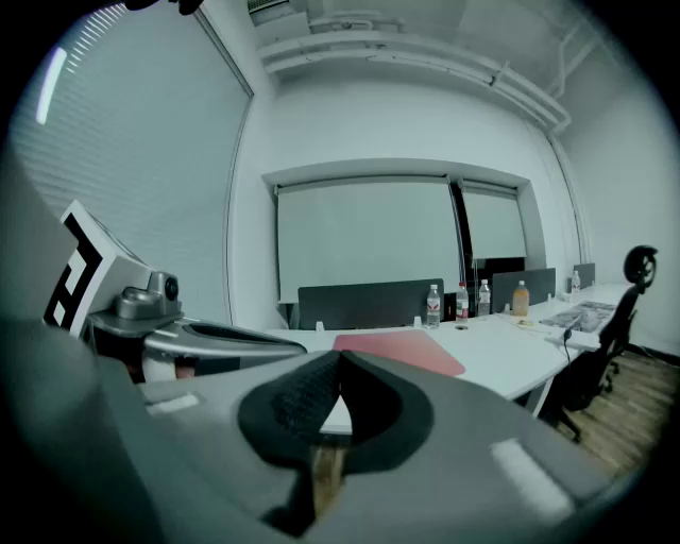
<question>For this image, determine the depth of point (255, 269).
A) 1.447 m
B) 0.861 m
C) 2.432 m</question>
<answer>B)</answer>
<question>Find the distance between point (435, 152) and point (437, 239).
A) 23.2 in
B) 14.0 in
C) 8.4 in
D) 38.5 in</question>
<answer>A)</answer>
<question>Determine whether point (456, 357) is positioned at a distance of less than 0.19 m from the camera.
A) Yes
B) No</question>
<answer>B)</answer>
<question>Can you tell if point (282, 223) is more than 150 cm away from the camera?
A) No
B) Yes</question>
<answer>A)</answer>
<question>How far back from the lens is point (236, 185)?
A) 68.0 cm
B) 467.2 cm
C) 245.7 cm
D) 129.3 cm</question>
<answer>A)</answer>
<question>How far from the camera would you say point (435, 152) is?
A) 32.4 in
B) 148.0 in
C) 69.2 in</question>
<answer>A)</answer>
